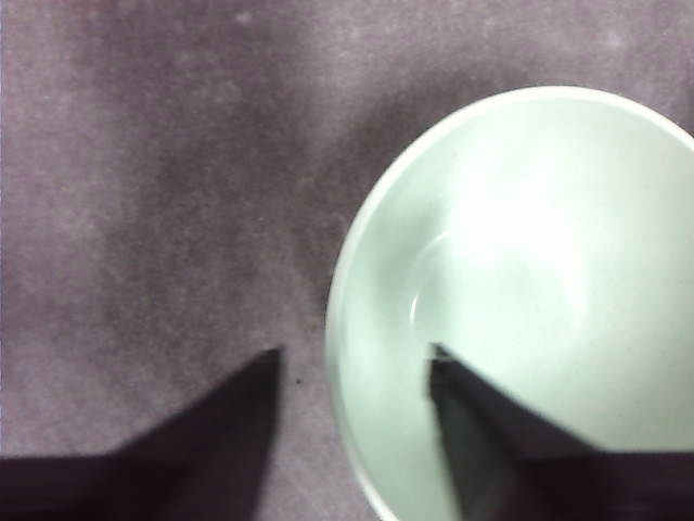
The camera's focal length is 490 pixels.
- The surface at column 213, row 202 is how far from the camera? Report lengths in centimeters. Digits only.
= 17.8
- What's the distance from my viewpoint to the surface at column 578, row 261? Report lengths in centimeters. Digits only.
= 19.2
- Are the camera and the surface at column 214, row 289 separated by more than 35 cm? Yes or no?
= No
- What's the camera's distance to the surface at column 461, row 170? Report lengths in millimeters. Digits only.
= 165
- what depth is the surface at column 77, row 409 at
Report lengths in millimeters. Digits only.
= 165
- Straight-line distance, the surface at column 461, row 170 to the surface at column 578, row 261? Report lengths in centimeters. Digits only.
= 6.5
